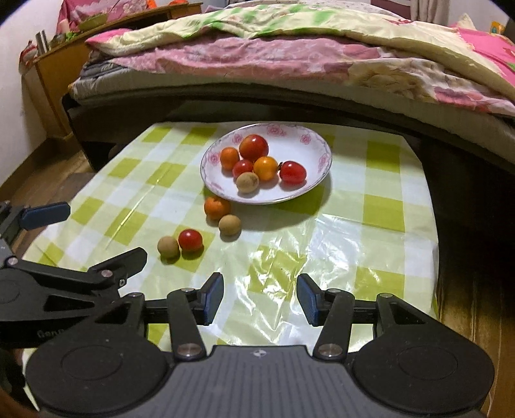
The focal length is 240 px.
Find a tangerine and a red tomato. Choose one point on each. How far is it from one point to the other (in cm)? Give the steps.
Tangerine: pixel (217, 206), depth ≈ 28.6 cm
Red tomato: pixel (292, 173), depth ≈ 30.0 cm
Difference across the image ≈ 10.3 cm
Depth difference = 30.0 − 28.6 = 1.4 cm
Total distance = √(difference across the image² + depth difference²) = √(10.3² + 1.4²) = 10.4 cm
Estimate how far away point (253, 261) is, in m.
0.260
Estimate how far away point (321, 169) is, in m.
0.307
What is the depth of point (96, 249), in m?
0.285
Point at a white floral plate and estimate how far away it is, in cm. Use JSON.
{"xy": [290, 142], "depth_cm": 36.6}
